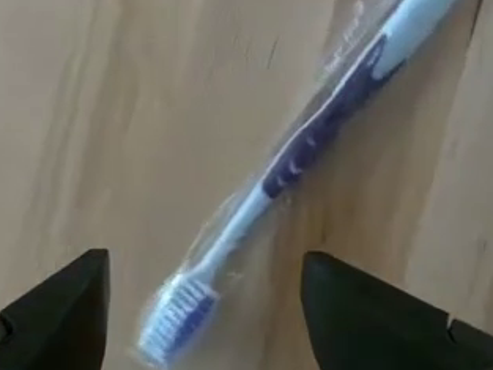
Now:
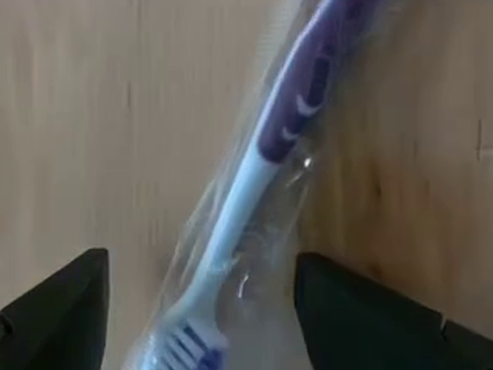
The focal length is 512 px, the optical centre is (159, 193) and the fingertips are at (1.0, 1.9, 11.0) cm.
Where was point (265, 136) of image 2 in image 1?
[267, 180]
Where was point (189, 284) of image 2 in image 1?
[202, 259]
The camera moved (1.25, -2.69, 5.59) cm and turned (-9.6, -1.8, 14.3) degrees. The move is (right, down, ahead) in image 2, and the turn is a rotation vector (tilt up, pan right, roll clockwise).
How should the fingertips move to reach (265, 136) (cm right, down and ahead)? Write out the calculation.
Match in image 1: (267, 180)
Lens distortion: small
Without the rotation = (267, 180) rotated by (9.6, 1.8, -14.3) degrees = (269, 64)
Shift in y = 64 - 136 = -72 px
Pixels from centre = 64 - 193 = -129 px
Depth = (focal length · move down - pixels from centre · move ahead) / shift = (512 · (-2.69) - (-129) · 5.59) / (-72) = (-1377.28 - (-721.11)) / (-72) = -656.17 / (-72) = 9.1 cm
Right of the camera = (x - centre x) · depth / focal length = (265 - 159) · 9.1 / 512 = 1.9 cm
Down from the camera = (y - centre y) · depth / focal length = (136 - 193) · 9.1 / 512 = -1.0 cm
From the fingertips = (right, down, depth) - fingertips = (1.9, -1.0, 9.1) - (1.0, 1.9, 11.0) = (0.9, -2.9, -1.9) cm
Would the fingertips close on that exact spot? no
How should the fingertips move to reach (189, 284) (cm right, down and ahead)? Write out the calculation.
Match in image 1: (202, 259)
Lens distortion: small
Without the rotation = (202, 259) rotated by (9.6, 1.8, -14.3) degrees = (222, 159)
Shift in y = 159 - 284 = -125 px
Pixels from centre = 159 - 193 = -34 px
Depth = (focal length · move down - pixels from centre · move ahead) / shift = (512 · (-2.69) - (-34) · 5.59) / (-125) = (-1377.28 - (-190.06)) / (-125) = -1187.22 / (-125) = 9.5 cm
Right of the camera = (x - centre x) · depth / focal length = (189 - 159) · 9.5 / 512 = 0.6 cm
Down from the camera = (y - centre y) · depth / focal length = (284 - 193) · 9.5 / 512 = 1.7 cm
From the fingertips = (right, down, depth) - fingertips = (0.6, 1.7, 9.5) - (1.0, 1.9, 11.0) = (-0.4, -0.2, -1.5) cm
Would the fingertips close on that exact spot? yes
